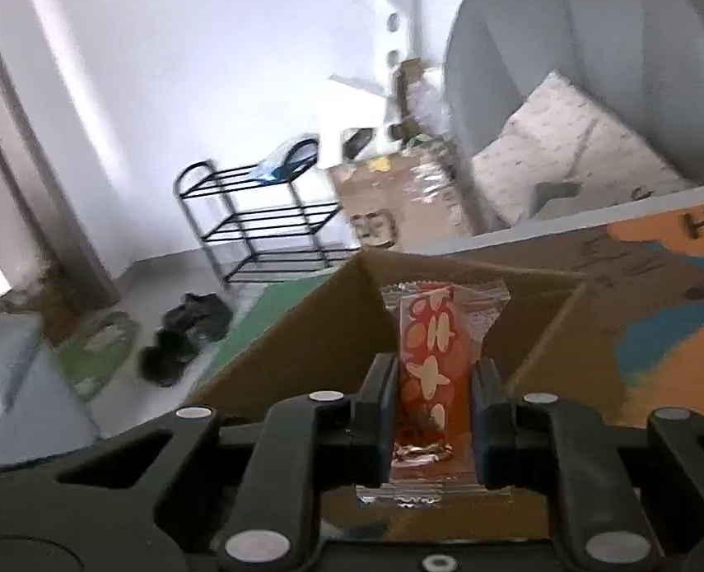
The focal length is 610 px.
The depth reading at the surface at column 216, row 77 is 219cm.
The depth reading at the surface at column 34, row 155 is 251cm.
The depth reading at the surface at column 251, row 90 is 216cm.
